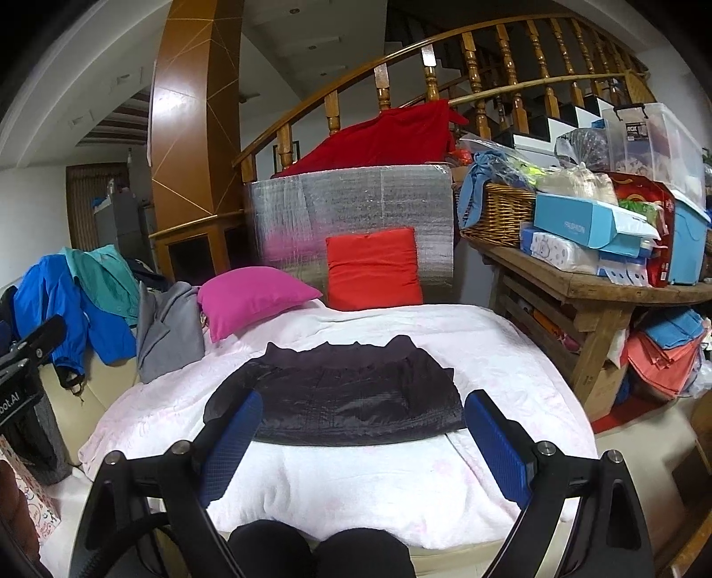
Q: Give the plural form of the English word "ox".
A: The plural of "ox" is "oxen".
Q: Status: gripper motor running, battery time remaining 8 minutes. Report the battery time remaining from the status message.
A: The battery time remaining is 8 minutes.
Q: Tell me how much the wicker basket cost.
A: Can't tell from the photo.
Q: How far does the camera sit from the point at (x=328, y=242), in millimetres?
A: Roughly 1282 mm.
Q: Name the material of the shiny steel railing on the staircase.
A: The staircase railing isn't shiny steel; it looks like brown wood.
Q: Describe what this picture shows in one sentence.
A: A robotic gripper setup faces a dark garment laid on a pale-covered bed or couch, with cushions, piled clothes, a cluttered table and a curved staircase around it.
